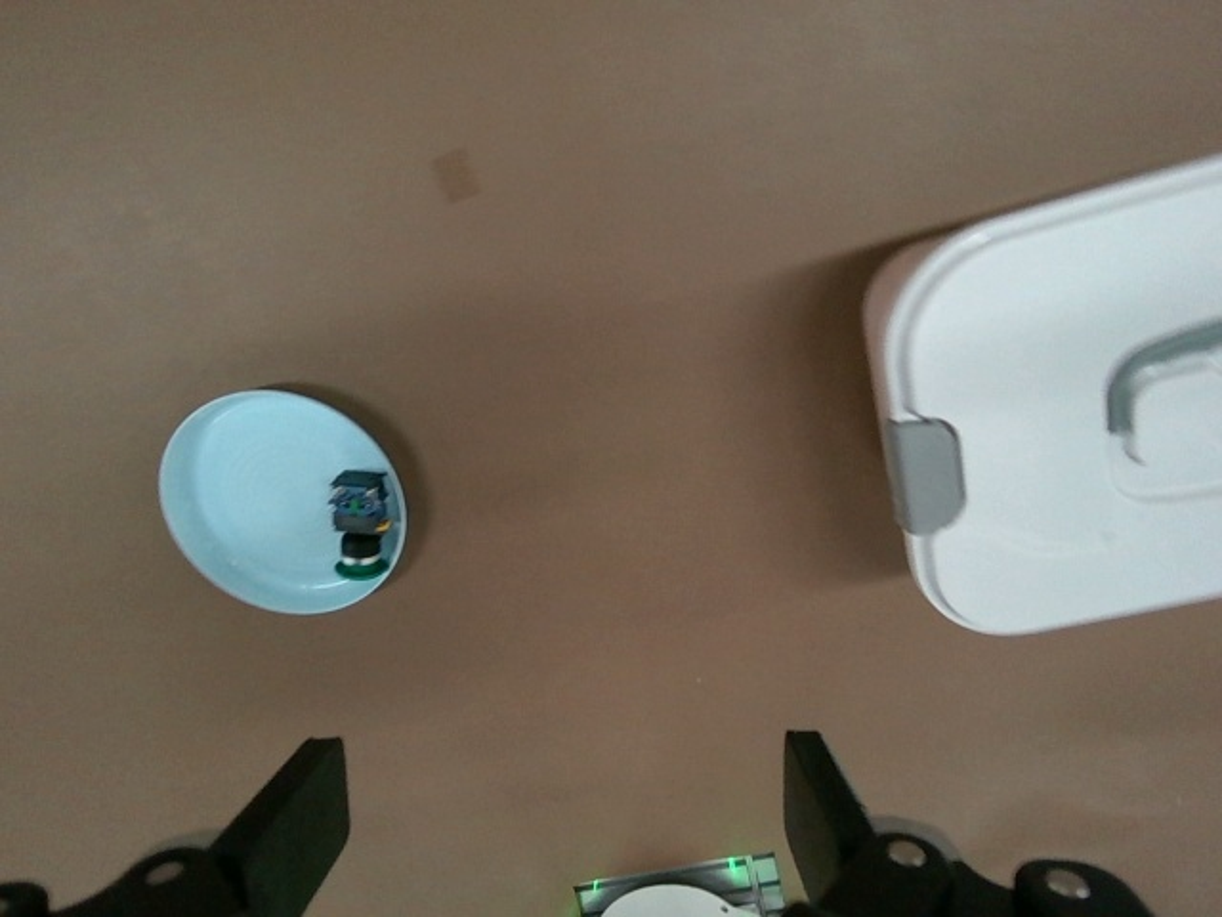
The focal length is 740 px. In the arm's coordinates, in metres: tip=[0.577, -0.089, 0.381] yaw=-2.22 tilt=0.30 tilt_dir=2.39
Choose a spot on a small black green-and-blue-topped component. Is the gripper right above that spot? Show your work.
Small black green-and-blue-topped component: at (359, 522)
Spot straight below the gripper: (618, 344)
Gap right in the image ~ -0.192 m
Gap up in the image ~ -0.122 m
Image right, in the arm's axes = (cos(yaw), sin(yaw)) = (cos(-2.22), sin(-2.22)) = (-0.605, -0.797)
Image up, in the arm's axes = (-sin(yaw), cos(yaw)) = (0.797, -0.605)
Move = gap right * image right + gap up * image up = -0.192 * (-0.605, -0.797) + (-0.122) * (0.797, -0.605) = (0.019, 0.227) m
Target = tip + move = (0.577, -0.089) + (0.019, 0.227) = (0.596, 0.138) m
Length of the move = sqrt(0.019**2 + 0.227**2) = 0.228 m
Lined up (within 0.02 m)? 0.228 >= 0.02, so no
